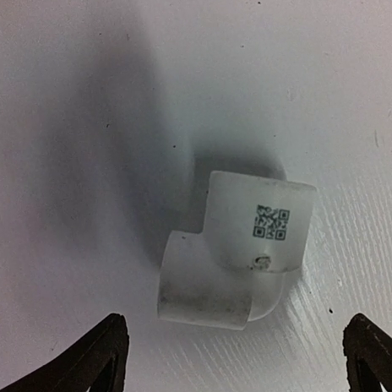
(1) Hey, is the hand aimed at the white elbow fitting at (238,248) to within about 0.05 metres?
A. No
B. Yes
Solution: B. Yes
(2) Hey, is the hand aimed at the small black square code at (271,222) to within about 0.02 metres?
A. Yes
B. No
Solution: B. No
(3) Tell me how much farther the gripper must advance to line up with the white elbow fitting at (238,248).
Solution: 9 millimetres
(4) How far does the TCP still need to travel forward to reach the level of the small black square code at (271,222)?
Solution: 13 millimetres
